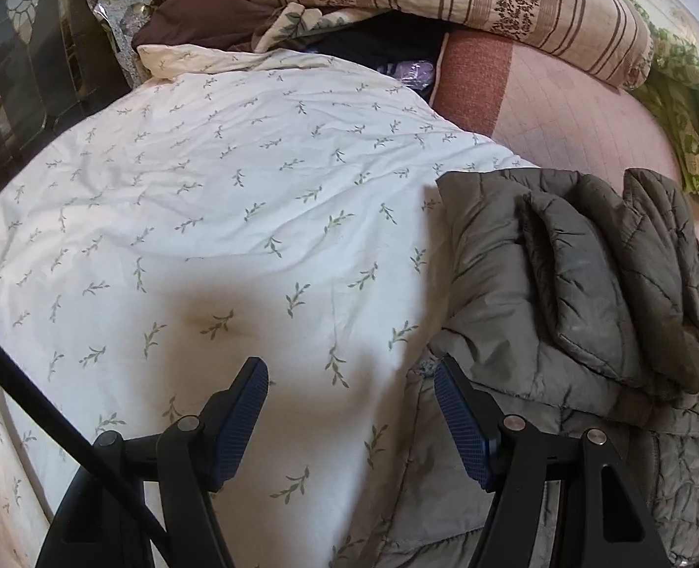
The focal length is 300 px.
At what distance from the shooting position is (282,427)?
153mm

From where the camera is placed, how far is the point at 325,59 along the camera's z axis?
38.8cm

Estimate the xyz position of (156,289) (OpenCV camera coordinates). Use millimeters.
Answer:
(-139, 4, 186)

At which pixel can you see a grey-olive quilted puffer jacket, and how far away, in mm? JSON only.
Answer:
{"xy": [575, 298], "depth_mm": 147}

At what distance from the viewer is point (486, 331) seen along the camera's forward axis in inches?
6.08

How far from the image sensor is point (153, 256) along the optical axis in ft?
0.66

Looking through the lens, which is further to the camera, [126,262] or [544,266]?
[126,262]

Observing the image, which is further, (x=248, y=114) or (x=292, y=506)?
(x=248, y=114)

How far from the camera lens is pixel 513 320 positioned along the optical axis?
0.15m

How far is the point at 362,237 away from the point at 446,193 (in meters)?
0.09

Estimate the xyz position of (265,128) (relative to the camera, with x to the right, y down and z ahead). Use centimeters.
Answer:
(-10.0, -18.3, 31.5)

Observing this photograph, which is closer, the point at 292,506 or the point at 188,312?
the point at 292,506

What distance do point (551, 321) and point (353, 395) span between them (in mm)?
127

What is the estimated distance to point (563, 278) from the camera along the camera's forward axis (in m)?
0.15

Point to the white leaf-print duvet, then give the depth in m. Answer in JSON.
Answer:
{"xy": [236, 210], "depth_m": 0.239}

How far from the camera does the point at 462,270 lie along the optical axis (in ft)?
0.62

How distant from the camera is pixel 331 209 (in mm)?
249

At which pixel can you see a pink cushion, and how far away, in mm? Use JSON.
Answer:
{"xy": [566, 116], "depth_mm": 329}

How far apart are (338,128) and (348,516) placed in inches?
14.40

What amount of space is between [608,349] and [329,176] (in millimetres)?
273
